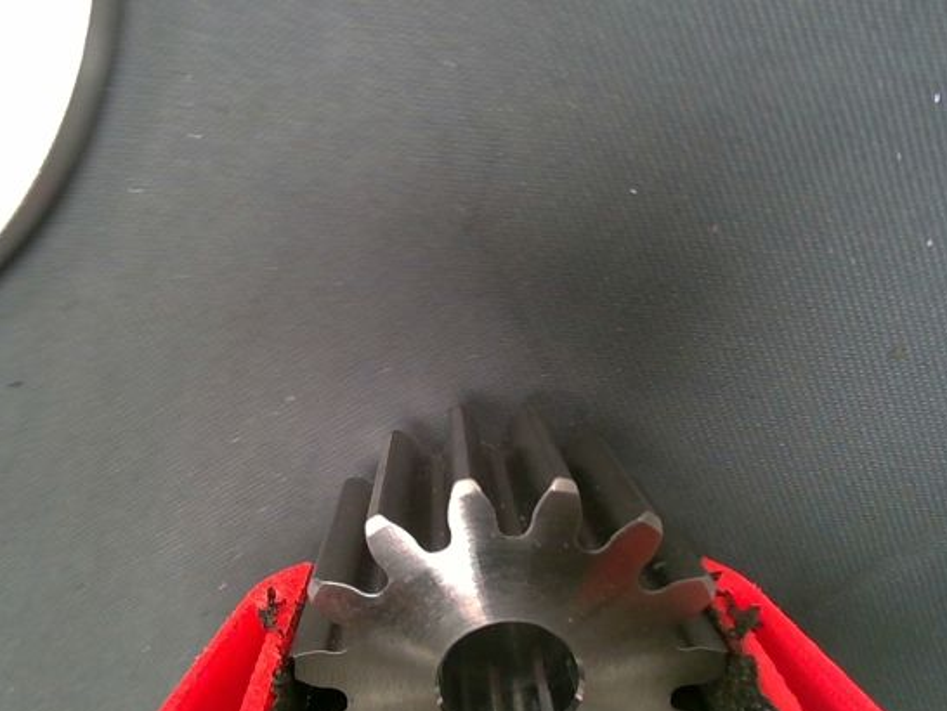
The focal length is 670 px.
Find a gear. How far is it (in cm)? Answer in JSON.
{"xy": [509, 658], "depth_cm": 8.1}
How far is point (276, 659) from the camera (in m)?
0.072
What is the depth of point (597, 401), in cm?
10.4
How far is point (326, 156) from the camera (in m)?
0.094
